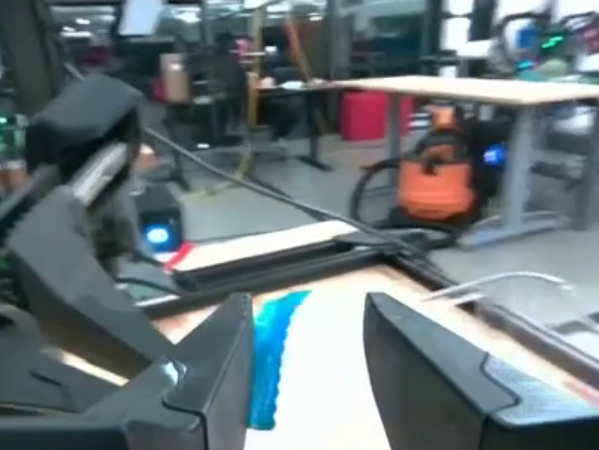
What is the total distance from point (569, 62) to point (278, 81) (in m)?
2.524

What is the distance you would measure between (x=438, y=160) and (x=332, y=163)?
192.3cm

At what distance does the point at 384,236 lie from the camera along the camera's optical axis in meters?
0.697

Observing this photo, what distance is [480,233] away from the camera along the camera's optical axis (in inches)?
120.95

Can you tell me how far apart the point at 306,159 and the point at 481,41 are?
1.944m

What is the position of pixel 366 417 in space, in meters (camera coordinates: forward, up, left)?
(0.392, -0.156, -0.054)

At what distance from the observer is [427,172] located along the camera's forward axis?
3.198 meters

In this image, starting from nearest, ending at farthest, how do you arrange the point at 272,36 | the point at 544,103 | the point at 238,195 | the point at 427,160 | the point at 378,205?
the point at 544,103
the point at 427,160
the point at 378,205
the point at 238,195
the point at 272,36

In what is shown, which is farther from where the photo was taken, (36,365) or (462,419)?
(36,365)

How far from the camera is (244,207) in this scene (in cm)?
384.9

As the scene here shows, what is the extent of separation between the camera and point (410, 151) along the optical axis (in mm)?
3370

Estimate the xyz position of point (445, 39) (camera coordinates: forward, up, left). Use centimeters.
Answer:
(520.7, 193.9, -152.8)

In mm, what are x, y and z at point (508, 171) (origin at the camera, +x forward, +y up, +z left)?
(3048, 328, -1278)

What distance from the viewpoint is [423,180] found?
3210 millimetres

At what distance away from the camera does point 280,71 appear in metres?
4.961

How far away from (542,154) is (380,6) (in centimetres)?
253.7

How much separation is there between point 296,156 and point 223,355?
5245 millimetres

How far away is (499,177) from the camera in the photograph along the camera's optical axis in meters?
3.265

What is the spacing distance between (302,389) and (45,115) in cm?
33.4

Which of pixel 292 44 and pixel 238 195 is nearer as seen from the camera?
pixel 238 195

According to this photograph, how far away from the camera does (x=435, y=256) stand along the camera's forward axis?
9.568 ft

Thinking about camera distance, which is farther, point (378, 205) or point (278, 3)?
point (278, 3)

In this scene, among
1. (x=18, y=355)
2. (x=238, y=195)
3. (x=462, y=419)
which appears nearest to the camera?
(x=462, y=419)
